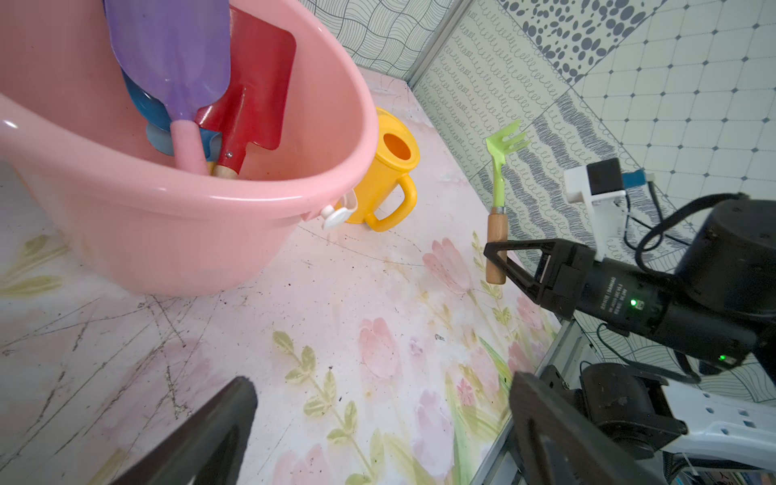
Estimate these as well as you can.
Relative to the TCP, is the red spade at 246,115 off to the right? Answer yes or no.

no

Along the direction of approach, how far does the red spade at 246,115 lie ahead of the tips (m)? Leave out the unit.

0.188

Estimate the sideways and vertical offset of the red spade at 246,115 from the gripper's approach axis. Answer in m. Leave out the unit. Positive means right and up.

[-0.116, 0.069]

